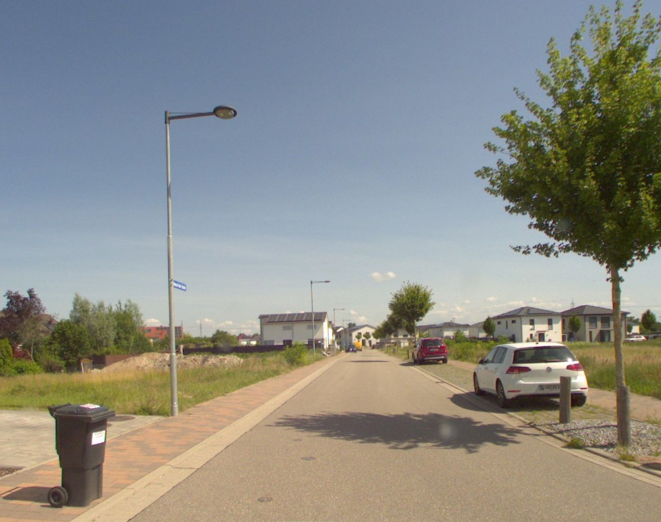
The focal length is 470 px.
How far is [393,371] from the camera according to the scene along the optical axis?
23961mm

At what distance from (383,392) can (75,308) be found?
212 ft

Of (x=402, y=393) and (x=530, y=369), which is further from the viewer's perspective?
(x=402, y=393)

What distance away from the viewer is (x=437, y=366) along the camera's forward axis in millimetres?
27732

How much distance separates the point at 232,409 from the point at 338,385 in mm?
6770

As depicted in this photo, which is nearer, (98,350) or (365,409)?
(365,409)

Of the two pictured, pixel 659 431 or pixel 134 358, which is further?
pixel 134 358

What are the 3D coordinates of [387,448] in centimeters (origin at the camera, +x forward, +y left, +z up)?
(669, -83, -272)

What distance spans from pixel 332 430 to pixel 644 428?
194 inches

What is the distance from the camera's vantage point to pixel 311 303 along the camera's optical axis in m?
38.6

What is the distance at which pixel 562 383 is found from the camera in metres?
8.69

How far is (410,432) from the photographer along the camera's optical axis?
8.03 meters

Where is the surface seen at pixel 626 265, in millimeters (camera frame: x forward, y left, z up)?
(8109, -4629, -143)

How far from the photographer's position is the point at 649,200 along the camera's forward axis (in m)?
7.54

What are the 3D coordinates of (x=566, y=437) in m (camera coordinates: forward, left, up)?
(7.56, -3.71, -2.79)

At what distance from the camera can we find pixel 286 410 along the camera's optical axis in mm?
10602

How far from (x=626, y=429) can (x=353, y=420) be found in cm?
448

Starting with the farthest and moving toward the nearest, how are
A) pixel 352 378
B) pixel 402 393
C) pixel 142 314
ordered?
pixel 142 314
pixel 352 378
pixel 402 393

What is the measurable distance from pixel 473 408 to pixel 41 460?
29.4ft

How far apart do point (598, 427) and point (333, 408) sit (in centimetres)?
537

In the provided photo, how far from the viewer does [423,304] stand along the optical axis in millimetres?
36345

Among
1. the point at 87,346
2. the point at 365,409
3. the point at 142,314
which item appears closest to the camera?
the point at 365,409

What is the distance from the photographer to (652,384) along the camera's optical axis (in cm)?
1211
